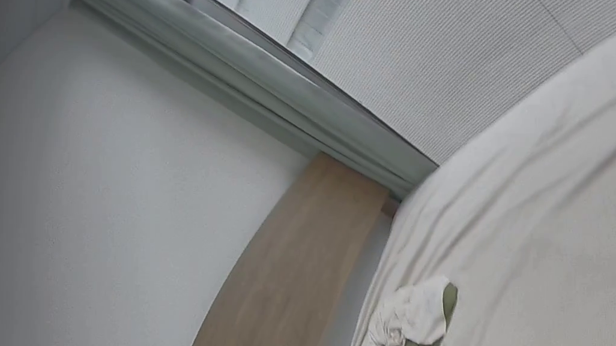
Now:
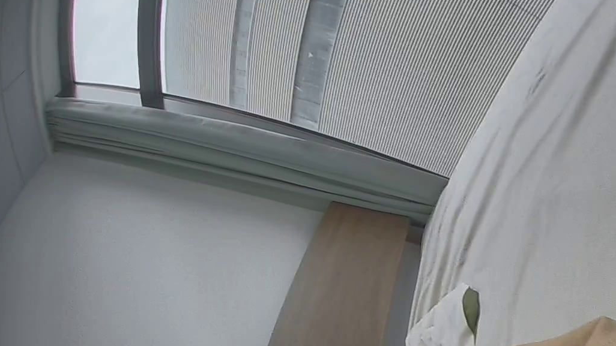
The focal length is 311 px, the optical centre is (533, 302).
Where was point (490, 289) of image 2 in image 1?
[470, 289]
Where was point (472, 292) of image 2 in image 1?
[452, 287]
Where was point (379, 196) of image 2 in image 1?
[368, 161]
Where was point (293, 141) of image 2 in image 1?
[306, 83]
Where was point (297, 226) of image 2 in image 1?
[281, 165]
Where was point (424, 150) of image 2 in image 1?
[420, 128]
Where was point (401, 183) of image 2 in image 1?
[391, 155]
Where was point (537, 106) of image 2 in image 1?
[548, 154]
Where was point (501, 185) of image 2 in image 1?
[499, 206]
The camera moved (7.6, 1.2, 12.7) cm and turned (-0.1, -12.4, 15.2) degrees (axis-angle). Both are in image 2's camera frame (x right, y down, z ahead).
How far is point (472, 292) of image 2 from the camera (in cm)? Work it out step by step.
In image 1: (452, 287)
Lens distortion: small
Without the rotation = (452, 287) rotated by (0.1, 12.4, -15.2) degrees = (519, 299)
Disparity in x = 519 - 472 = 47 px
Pixels from centre = 519 - 533 = -14 px
Depth = (focal length * move right - pixels from centre * move ahead) / disparity = (311 * 7.6 - (-14) * 12.7) / 47 = (2363.6 - (-177.8)) / 47 = 2541.4 / 47 = 54.1 cm
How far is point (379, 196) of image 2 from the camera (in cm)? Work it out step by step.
In image 1: (368, 161)
Lens distortion: too large to triangulate
Depth: about 125.6 cm
